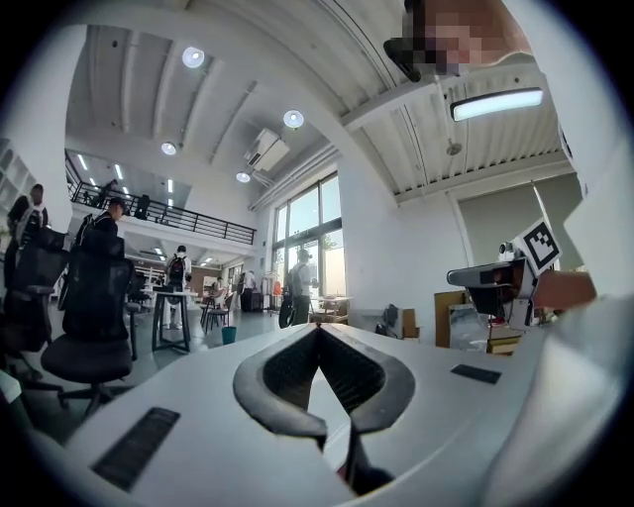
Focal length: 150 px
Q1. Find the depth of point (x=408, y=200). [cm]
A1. Depth: 257.6 centimeters.

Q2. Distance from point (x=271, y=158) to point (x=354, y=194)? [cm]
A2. Estimated: 332.8 centimeters.

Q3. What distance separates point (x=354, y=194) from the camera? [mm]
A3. Roughly 3605 millimeters from the viewpoint.

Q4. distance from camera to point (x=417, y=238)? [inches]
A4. About 98.4 inches.

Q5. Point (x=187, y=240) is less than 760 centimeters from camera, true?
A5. yes

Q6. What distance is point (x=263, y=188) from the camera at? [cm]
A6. That's 725.0 centimeters.

